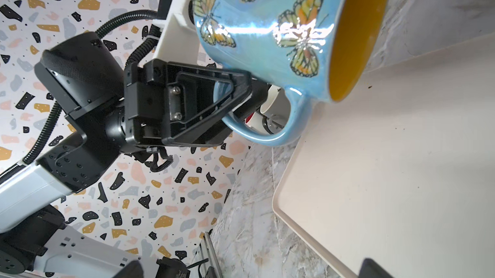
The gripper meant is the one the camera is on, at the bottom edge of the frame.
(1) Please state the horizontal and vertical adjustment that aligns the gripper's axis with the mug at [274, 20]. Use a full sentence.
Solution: The offset is 0.012 m to the right and 0.092 m up.
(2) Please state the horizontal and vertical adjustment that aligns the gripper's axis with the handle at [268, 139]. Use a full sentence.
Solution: The offset is 0.011 m to the right and 0.023 m up.
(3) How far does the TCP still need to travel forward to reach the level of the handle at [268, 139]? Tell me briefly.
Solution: Approximately 0.078 m.
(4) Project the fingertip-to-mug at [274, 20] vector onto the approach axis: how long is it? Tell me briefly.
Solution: 0.073 m along the approach axis.
